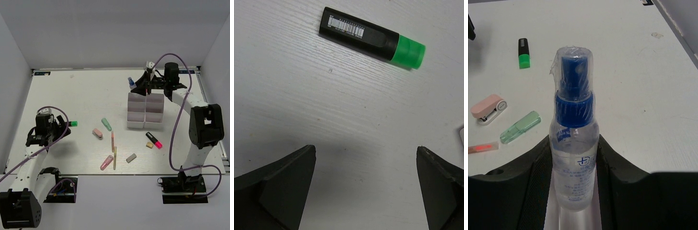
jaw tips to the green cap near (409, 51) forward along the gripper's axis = 4.2 in
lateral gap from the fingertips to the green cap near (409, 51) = 1.7 in right
